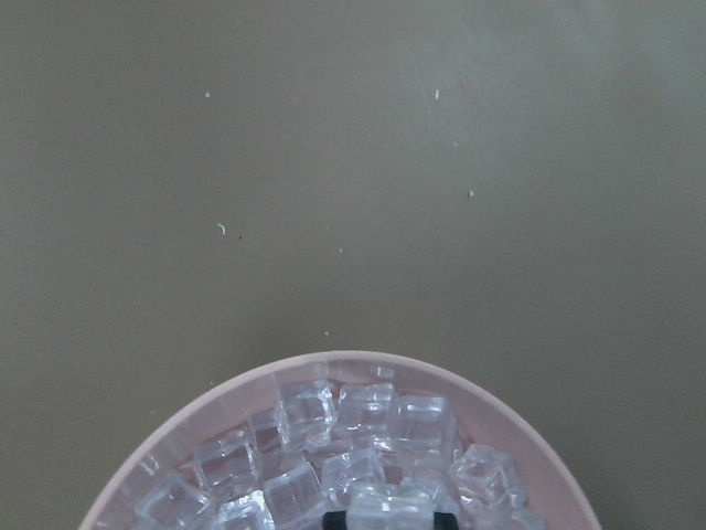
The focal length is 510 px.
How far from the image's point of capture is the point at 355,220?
30.9cm

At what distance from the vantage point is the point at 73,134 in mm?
296

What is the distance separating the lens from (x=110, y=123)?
0.989 ft

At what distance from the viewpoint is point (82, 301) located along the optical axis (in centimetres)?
27.4

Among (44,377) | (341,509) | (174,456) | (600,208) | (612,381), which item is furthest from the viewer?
(600,208)

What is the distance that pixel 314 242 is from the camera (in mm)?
302

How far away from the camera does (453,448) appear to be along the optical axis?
0.721ft

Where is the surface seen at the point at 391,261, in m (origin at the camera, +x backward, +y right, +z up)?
(-0.306, 0.022, 0.004)

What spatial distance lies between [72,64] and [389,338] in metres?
0.250

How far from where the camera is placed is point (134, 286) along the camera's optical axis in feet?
0.918

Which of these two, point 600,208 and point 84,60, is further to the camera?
point 600,208

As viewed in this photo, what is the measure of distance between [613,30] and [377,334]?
0.291 m

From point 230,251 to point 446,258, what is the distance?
0.421 ft

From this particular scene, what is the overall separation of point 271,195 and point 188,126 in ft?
0.217

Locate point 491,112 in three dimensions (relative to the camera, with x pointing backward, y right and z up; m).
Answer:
(-0.343, 0.092, 0.104)

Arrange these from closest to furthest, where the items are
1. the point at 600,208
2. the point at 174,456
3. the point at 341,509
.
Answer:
the point at 174,456, the point at 341,509, the point at 600,208

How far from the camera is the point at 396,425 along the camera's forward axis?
8.53 inches

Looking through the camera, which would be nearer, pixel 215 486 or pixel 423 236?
pixel 215 486

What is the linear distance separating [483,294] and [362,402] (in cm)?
12.7

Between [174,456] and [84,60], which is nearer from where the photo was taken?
[174,456]

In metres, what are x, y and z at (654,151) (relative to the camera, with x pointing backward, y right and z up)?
(-0.356, 0.209, 0.081)

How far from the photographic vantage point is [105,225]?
11.26 inches

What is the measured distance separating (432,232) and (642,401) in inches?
6.34
